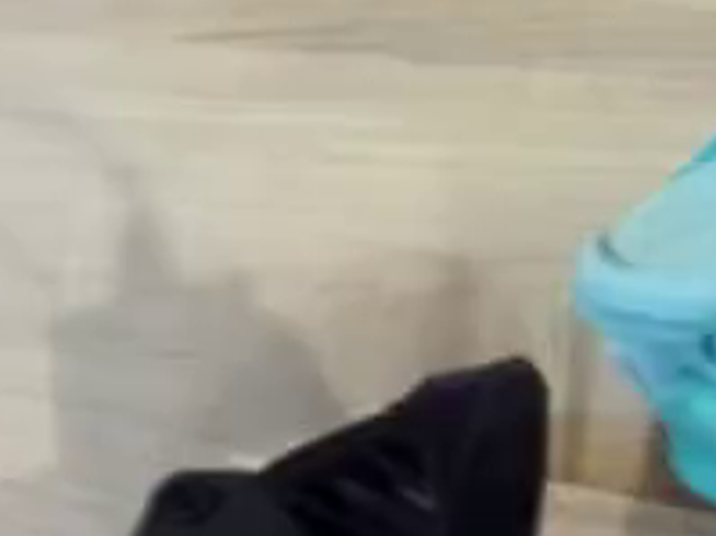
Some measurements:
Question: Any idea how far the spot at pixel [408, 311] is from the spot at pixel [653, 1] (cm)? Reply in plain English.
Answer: Just about 9.1 centimetres.

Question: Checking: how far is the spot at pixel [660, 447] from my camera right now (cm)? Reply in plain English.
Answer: Somewhere near 27.4 centimetres.

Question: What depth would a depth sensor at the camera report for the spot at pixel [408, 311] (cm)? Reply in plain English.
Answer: The spot at pixel [408, 311] sits about 31.3 centimetres away.

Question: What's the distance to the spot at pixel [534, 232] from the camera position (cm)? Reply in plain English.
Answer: That's 29.5 centimetres.

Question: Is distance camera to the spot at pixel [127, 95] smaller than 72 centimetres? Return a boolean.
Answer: true

